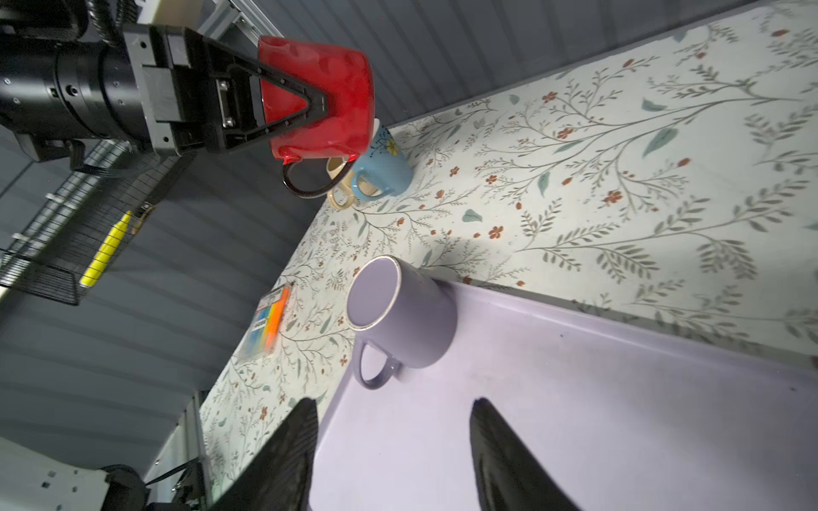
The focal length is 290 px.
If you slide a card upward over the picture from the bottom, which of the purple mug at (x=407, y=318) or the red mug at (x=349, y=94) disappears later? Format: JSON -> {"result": "the red mug"}
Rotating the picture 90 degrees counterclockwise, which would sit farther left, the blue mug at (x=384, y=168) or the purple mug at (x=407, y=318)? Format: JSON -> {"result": "the blue mug"}
